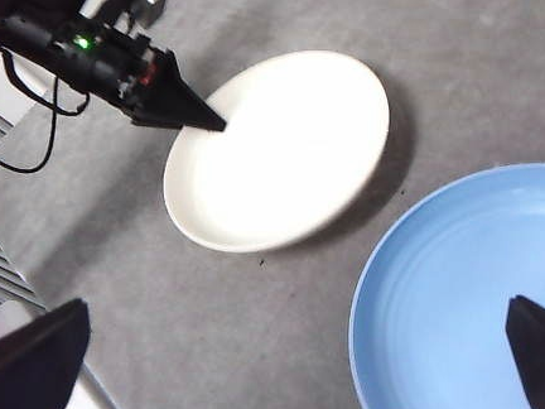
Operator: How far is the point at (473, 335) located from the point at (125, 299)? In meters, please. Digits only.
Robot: 0.297
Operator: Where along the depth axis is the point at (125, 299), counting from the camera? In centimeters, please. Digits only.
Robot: 50.1
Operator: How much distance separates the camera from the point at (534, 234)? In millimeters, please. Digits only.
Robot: 337
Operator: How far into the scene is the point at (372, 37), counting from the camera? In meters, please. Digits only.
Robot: 0.509
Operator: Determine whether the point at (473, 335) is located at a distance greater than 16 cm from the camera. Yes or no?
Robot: Yes
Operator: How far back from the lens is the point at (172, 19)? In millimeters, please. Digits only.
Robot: 712
